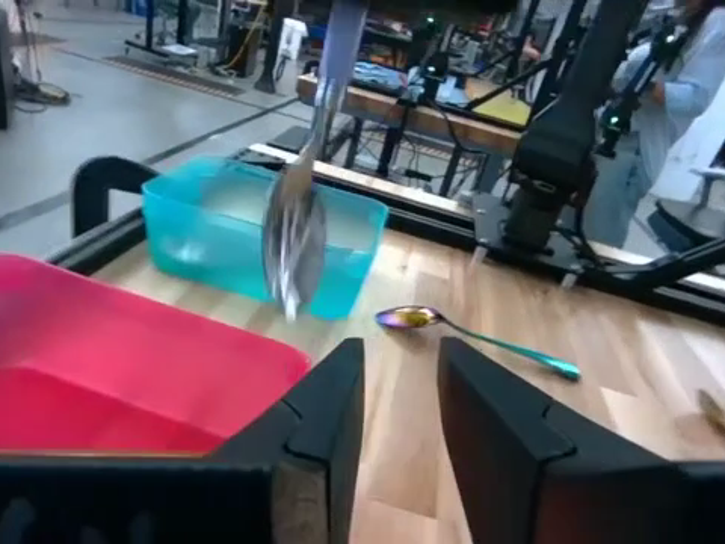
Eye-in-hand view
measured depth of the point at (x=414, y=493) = 10 in
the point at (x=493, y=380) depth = 3 in
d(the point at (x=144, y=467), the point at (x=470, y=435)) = 2 in
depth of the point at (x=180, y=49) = 203 in
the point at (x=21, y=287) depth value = 10 in
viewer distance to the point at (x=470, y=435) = 3 in
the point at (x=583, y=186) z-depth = 21 in
